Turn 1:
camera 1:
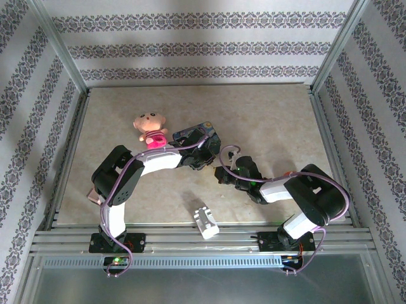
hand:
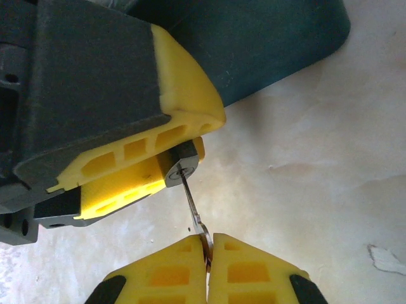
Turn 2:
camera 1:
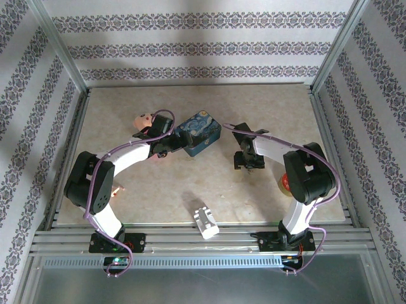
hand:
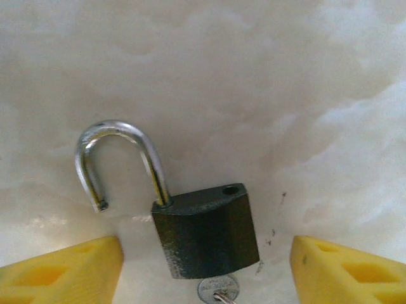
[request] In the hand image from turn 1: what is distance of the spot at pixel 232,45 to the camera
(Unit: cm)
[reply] Maybe 10.1 centimeters.
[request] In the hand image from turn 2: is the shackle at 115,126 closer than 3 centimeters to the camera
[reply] No.
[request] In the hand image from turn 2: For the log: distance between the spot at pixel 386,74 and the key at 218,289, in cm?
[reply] approx 10.2 centimeters
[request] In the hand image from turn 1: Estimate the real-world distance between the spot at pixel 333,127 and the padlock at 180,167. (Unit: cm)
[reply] My estimate is 6.7 centimeters.
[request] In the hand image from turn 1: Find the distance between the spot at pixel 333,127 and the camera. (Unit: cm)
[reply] That's 10.5 centimeters.
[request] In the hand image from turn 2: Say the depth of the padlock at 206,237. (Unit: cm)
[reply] Around 8.0 centimeters.
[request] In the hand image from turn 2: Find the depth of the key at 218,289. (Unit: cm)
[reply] Around 10.3 centimeters.
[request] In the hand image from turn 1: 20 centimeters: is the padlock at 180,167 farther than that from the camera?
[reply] No.
